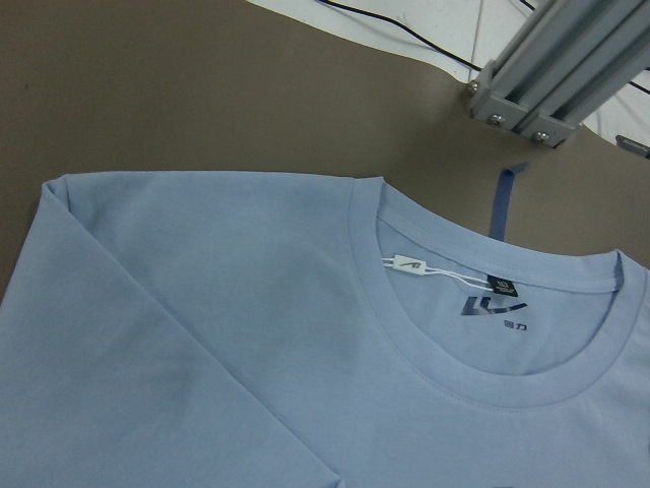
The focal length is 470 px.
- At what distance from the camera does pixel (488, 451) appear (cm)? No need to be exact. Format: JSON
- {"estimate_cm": 24}
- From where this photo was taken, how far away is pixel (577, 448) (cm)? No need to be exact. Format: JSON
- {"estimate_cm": 25}
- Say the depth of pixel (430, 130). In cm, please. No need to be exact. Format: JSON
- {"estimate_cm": 31}
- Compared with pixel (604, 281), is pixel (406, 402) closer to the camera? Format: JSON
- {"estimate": true}
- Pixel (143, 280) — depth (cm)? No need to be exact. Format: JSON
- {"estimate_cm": 23}
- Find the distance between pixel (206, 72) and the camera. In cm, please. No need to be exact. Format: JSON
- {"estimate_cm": 28}
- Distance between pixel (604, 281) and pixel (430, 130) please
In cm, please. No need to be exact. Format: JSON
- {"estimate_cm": 14}
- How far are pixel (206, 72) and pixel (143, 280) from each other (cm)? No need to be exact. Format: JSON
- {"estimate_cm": 13}
